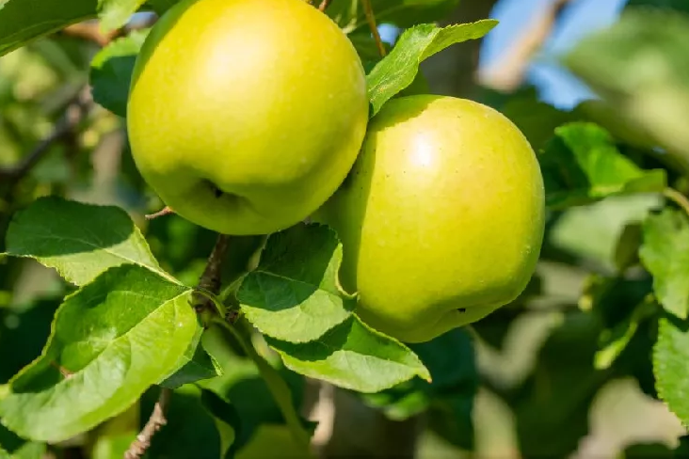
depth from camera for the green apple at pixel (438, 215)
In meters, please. 0.445 meters
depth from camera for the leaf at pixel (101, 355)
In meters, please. 0.426 meters
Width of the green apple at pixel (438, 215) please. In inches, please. 3.1 inches
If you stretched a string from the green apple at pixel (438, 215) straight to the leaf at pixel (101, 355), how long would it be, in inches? 4.3 inches
